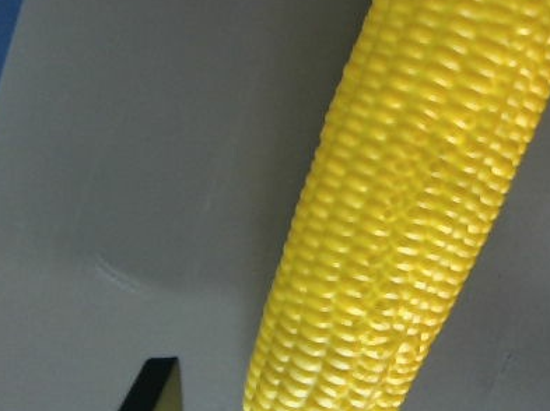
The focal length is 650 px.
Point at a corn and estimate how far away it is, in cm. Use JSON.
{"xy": [463, 44], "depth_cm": 14.7}
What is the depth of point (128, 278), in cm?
19.5
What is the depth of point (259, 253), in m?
0.195
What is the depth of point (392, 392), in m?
0.162
